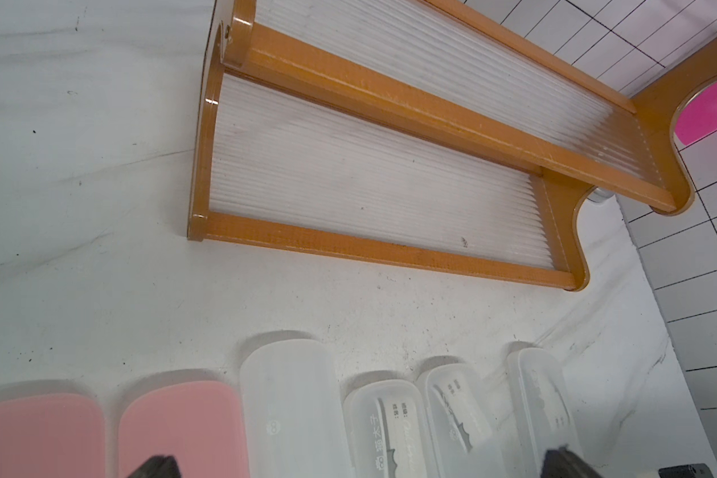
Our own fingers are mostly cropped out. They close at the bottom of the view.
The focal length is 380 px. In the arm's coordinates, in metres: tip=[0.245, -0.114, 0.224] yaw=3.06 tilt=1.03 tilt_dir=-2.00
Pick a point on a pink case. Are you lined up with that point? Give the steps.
Pink case: at (184, 421)
Where the gripper would land, going straight down: (195, 462)
Offset right in the image ≈ -0.011 m
Offset up in the image ≈ 0.022 m
Image right, in the arm's axes = (cos(yaw), sin(yaw)) = (cos(3.06), sin(3.06)) = (-0.997, 0.082)
Image up, in the arm's axes = (-sin(yaw), cos(yaw)) = (-0.082, -0.997)
Move = offset right × image right + offset up × image up = -0.011 × (-0.997, 0.082) + 0.022 × (-0.082, -0.997) = (0.009, -0.023) m
Target = tip + move = (0.245, -0.114) + (0.009, -0.023) = (0.254, -0.137) m
Distance to move = √(0.009² + (-0.023)²) = 0.025 m
Lined up (within 0.02 m)? 0.025 ≥ 0.02, so no
